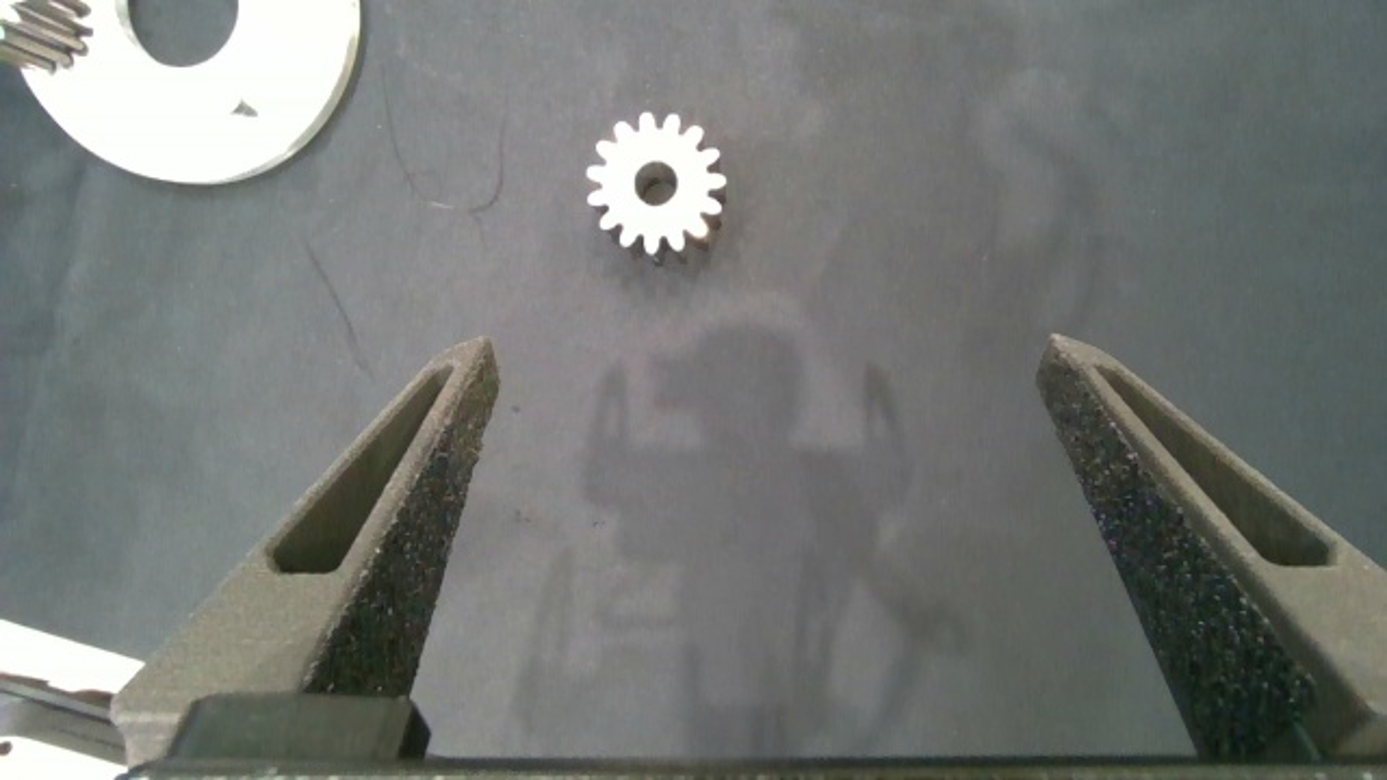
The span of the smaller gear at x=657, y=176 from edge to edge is 45 mm.
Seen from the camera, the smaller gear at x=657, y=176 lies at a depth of 264 mm.
